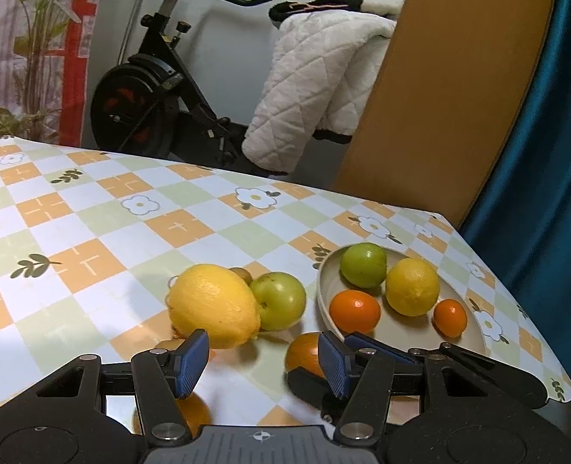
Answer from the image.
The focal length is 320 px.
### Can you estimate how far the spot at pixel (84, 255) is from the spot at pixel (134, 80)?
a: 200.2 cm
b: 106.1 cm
b

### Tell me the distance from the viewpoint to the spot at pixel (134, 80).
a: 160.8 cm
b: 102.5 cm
b

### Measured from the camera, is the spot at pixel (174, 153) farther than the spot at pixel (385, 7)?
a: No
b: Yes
b

